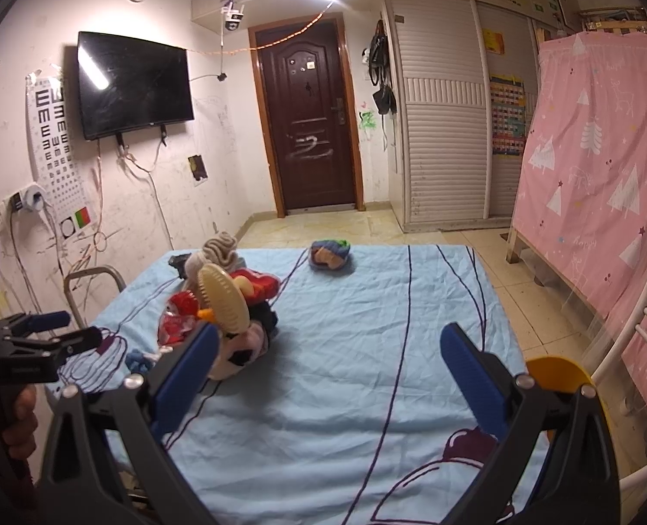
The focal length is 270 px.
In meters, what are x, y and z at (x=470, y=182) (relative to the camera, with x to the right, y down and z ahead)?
(1.171, -0.630, 1.822)

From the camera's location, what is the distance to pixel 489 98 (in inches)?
57.10

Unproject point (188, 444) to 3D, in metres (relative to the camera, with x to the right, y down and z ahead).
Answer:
(-0.111, 0.151, 0.161)

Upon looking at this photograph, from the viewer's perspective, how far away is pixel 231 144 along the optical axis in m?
2.260

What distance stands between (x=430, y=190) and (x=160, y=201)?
1.885 meters

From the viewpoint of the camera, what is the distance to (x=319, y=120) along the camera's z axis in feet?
7.542

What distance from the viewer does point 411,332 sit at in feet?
0.837

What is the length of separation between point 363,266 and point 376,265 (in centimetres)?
1.9

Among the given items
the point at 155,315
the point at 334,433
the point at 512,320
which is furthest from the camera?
the point at 512,320

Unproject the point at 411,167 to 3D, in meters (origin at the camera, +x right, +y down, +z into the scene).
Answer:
(0.651, -0.704, 1.825)

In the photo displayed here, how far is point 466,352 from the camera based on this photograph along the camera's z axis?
3.41 inches

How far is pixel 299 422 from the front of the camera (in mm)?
183

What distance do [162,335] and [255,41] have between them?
2.744 meters

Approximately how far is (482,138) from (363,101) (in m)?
1.116

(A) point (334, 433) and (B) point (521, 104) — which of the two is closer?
(A) point (334, 433)

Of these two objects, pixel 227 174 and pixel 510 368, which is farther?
pixel 227 174

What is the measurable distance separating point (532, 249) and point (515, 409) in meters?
1.660

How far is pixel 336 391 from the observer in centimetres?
20.7

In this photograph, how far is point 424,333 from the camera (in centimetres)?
25.1

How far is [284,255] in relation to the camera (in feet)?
1.399

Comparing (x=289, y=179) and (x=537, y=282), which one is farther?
(x=289, y=179)

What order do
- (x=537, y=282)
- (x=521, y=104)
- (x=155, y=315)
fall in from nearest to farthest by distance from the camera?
(x=155, y=315) → (x=537, y=282) → (x=521, y=104)

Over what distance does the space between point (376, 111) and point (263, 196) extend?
142.3 centimetres
